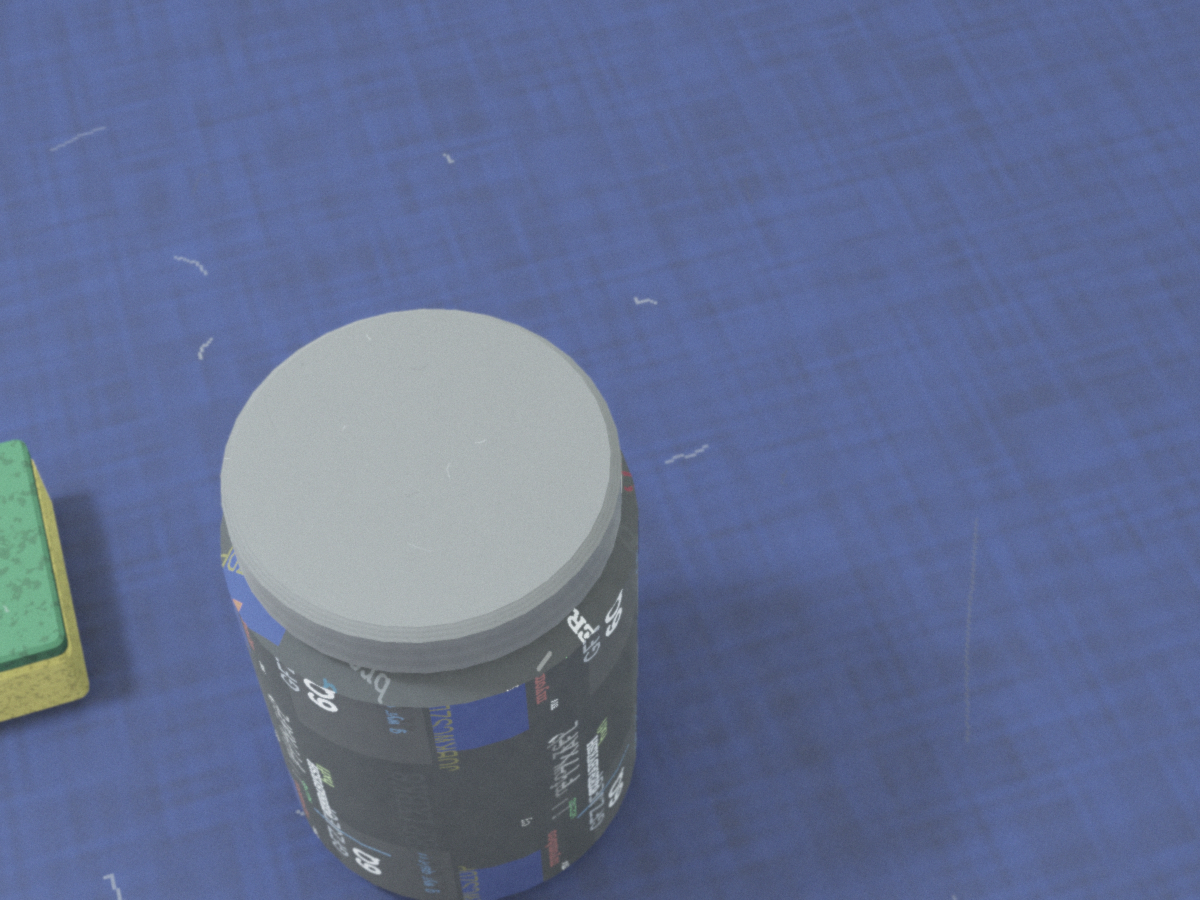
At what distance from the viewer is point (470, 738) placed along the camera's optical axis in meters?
0.362

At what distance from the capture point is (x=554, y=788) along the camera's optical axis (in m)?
0.394

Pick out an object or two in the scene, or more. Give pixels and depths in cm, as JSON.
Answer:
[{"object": "jar", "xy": [439, 598], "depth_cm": 33.9}]

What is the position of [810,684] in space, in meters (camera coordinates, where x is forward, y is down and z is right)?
(0.461, 0.055, 0.049)

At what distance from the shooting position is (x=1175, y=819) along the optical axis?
1.448 feet

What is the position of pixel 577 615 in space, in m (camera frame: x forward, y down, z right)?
(0.356, 0.030, -0.004)

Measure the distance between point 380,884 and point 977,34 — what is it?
1.013ft

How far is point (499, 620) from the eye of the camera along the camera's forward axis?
338 millimetres

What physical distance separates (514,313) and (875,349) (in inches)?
3.76

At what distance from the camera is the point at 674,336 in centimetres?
51.9

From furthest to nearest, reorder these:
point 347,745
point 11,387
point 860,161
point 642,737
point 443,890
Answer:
point 860,161 → point 11,387 → point 642,737 → point 443,890 → point 347,745

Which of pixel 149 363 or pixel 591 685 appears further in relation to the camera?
pixel 149 363

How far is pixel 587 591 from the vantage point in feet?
1.160

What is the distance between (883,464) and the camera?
49.6cm

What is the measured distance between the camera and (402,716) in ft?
1.157

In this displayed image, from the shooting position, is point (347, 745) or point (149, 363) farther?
point (149, 363)

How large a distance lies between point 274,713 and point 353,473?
6.3 centimetres

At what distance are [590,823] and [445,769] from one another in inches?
2.44
